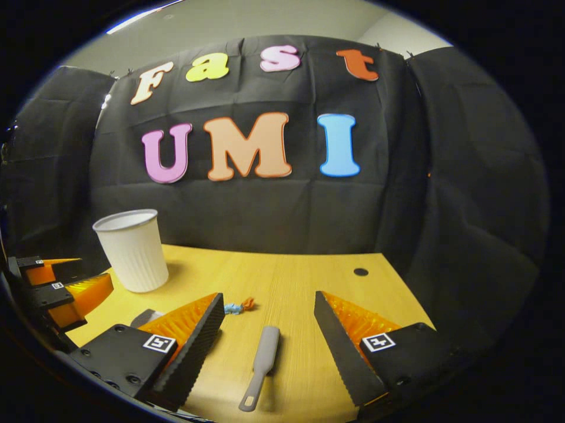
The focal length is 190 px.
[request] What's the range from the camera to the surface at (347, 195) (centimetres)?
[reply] It's about 68.4 centimetres away.
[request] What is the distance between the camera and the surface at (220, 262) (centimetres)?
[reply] It's 63.8 centimetres away.
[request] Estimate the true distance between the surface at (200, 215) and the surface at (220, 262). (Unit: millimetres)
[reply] 238 millimetres
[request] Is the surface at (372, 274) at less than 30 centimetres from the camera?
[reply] No.
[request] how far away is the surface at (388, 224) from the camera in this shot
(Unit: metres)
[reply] About 0.710 metres from the camera.
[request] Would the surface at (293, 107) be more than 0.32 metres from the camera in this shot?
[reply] Yes.
